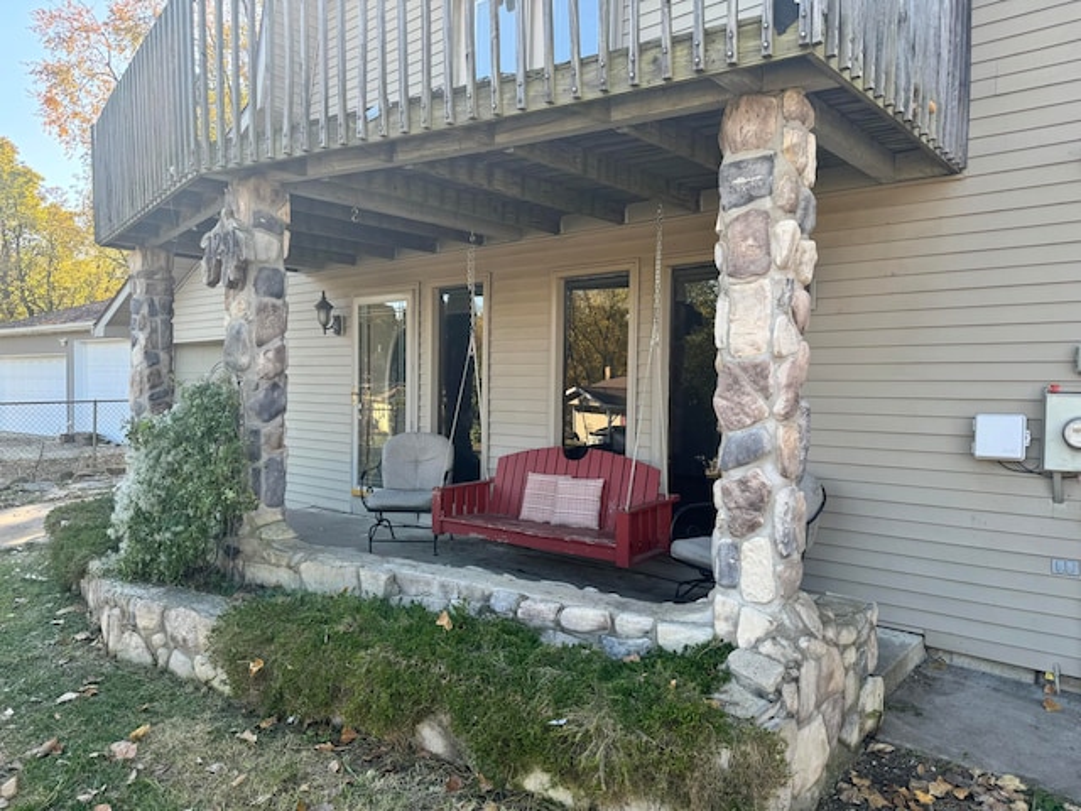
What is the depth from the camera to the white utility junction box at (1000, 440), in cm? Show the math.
Edge pixels: (973, 438), (1029, 438)
True size across the line of sight ≈ 27.7 cm
Size in the image = 1029 - 973 = 56 px
Focal length ≈ 720 px
Depth = focal length · true size / size in the image = 720 · 27.7 / 56 = 356.1 cm
